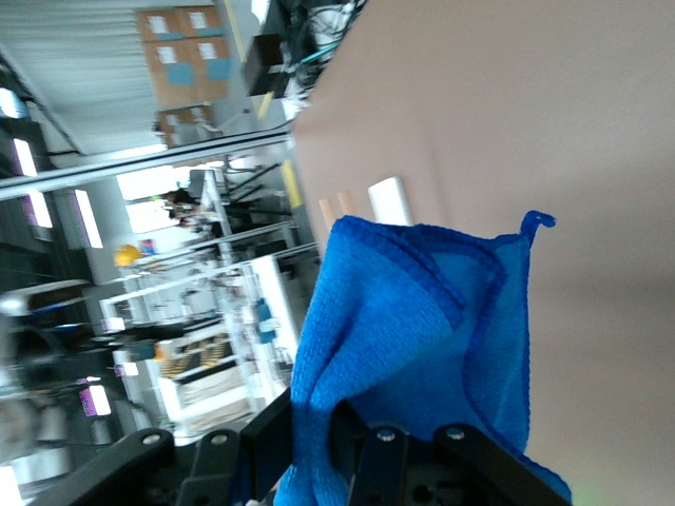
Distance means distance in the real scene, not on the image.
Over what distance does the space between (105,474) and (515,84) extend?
54.7 centimetres

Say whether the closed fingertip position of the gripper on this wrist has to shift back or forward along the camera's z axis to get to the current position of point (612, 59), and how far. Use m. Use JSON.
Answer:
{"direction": "forward", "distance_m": 0.222}

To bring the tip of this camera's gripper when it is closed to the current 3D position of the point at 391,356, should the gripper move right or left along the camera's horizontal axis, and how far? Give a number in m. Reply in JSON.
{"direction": "right", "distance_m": 0.026}

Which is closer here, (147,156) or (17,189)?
(17,189)

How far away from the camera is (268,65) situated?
1067 millimetres

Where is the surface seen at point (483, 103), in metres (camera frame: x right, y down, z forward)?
(0.194, -0.204, 0.549)

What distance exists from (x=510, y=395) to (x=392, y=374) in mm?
44

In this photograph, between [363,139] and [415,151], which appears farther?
[363,139]

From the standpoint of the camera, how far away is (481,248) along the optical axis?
136mm

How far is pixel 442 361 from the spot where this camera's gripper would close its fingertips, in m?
0.06

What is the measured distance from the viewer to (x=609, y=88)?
1.297 feet

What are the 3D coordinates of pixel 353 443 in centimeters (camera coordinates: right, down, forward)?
(0.4, 5.2, 11.1)

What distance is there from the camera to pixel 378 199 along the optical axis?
0.87m

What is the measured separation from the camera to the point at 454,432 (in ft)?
0.34

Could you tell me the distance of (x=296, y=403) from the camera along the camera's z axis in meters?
0.13

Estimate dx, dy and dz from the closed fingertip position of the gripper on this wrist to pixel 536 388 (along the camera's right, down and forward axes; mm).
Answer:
(302, 139, 437)

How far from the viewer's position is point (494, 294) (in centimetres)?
13.4

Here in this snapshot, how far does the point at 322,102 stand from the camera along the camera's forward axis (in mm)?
1038

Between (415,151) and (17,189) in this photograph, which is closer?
(415,151)

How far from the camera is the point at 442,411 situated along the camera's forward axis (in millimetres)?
132

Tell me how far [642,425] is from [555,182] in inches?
11.58

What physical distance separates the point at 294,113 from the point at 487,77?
2.653 feet

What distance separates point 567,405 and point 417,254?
0.56 m

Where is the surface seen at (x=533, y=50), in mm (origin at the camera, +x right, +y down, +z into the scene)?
(219, -233, 460)

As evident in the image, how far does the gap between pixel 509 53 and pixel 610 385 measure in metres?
0.42

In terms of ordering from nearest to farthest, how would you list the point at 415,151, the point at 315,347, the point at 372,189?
the point at 315,347 → the point at 415,151 → the point at 372,189

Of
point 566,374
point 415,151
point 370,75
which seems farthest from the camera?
point 370,75
